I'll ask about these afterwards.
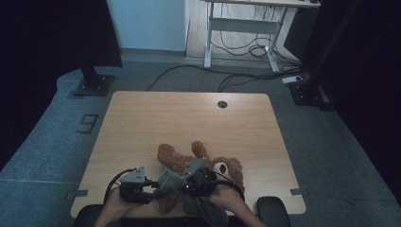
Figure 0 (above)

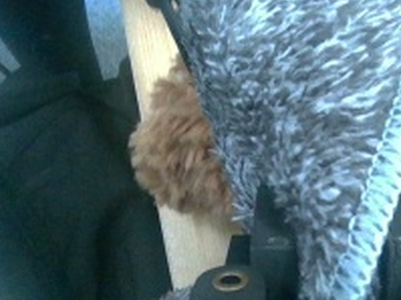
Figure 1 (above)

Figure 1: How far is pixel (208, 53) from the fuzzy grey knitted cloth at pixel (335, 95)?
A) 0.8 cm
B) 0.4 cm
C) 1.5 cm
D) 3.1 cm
D)
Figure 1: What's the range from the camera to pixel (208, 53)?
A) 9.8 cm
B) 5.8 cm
A)
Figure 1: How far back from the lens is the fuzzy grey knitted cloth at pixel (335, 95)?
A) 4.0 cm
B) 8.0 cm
B)
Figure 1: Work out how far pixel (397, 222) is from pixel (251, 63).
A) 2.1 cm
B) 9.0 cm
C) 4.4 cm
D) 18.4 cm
C)
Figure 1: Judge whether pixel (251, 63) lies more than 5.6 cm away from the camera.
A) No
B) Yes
B)
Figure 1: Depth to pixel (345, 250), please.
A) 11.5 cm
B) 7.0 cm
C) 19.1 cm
B)
